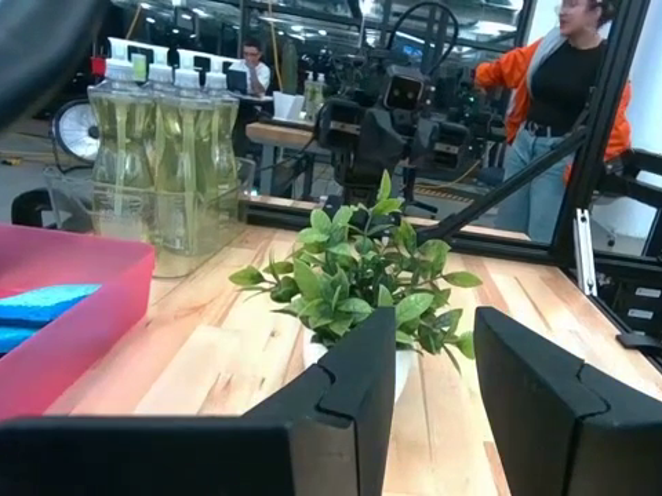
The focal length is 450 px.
Q: Estimate the left/right move needed to align the gripper with the sponge near (31, 309). Give it in millimeters. Reply in plain English.
A: Just about 307 millimetres left.
Q: Do you know how far the fingertips are from the plant, in millimeters? Reply in plain English.
A: Close to 196 millimetres.
Q: find the forward offset of the sponge near (31, 309) from the fingertips along the approach axis
Give it in millimeters. Reply in plain English.
A: Looks like 221 millimetres.
